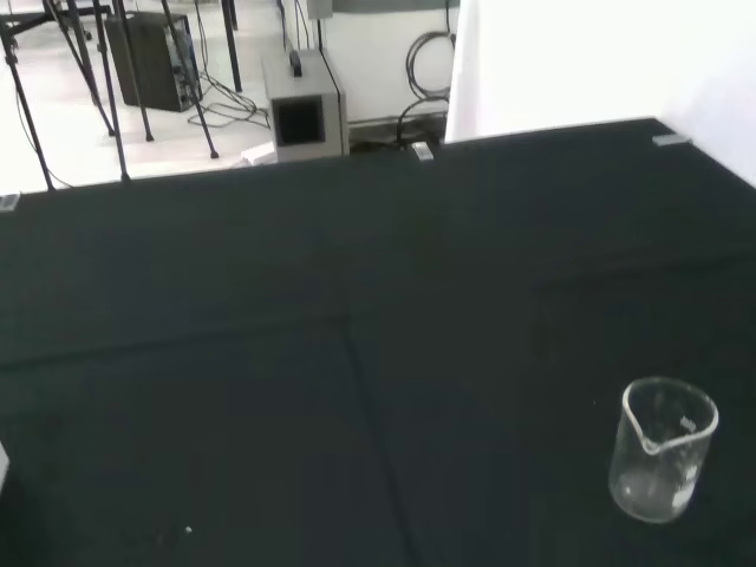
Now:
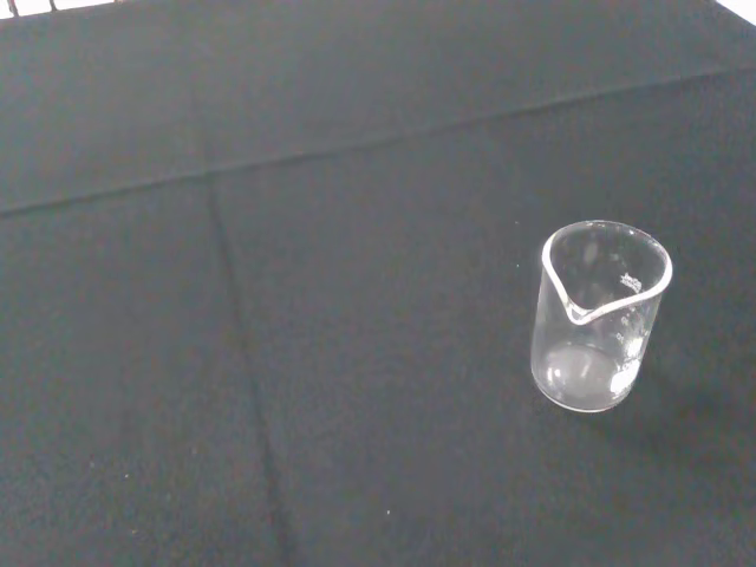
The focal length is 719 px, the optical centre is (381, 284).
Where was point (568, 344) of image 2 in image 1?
[638, 469]
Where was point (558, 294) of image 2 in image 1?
[635, 430]
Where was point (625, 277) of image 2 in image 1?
[683, 419]
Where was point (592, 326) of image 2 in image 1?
[658, 456]
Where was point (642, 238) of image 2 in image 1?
[696, 391]
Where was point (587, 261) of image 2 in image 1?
[656, 407]
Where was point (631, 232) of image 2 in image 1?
[689, 386]
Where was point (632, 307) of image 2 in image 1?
[690, 443]
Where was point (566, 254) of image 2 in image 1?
[640, 400]
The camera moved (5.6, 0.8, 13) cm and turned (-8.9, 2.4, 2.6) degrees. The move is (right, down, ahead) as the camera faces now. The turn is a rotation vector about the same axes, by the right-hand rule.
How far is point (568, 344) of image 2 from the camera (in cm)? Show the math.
Match in image 1: (638, 469)
Lens distortion: small
Without the rotation = (638, 469) rotated by (8.9, -2.4, -2.6) degrees = (604, 341)
Disparity in x = 604 - 568 = 36 px
Pixels from centre = 604 - 381 = 223 px
Depth = (focal length · move right - pixels from centre · move ahead) / disparity = (719 · 5.6 - 223 · 13) / 36 = (4026.4 - 2899) / 36 = 1127.4 / 36 = 31.3 cm
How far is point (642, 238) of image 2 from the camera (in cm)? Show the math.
Match in image 1: (696, 391)
Lens distortion: small
Without the rotation = (696, 391) rotated by (8.9, -2.4, -2.6) degrees = (660, 264)
Disparity in y = 264 - 238 = 26 px
Pixels from centre = 264 - 284 = -20 px
Depth = (focal length · move down - pixels from centre · move ahead) / disparity = (719 · 0.8 - (-20) · 13) / 26 = (575.2 - (-260)) / 26 = 835.2 / 26 = 32.1 cm
